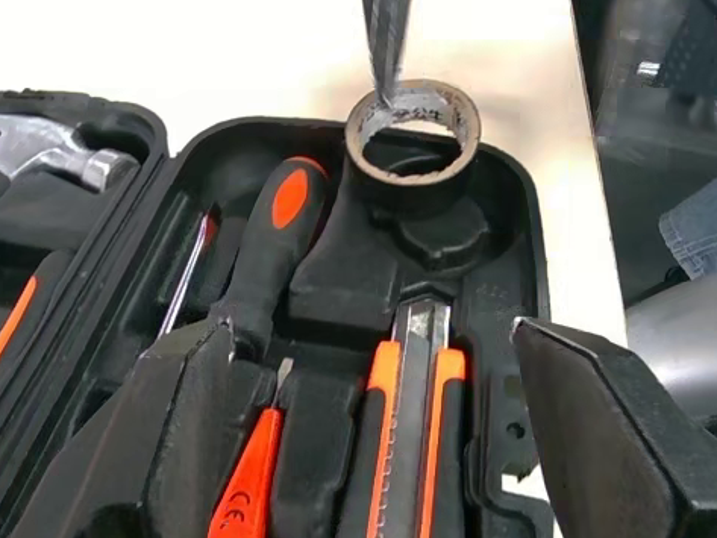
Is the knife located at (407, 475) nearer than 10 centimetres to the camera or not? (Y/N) N
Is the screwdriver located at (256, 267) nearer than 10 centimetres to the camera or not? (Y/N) N
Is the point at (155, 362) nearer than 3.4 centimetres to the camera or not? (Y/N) N
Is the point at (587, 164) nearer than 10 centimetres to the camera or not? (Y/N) N
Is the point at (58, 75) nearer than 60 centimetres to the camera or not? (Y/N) Y
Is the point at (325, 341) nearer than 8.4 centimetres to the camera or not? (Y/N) N
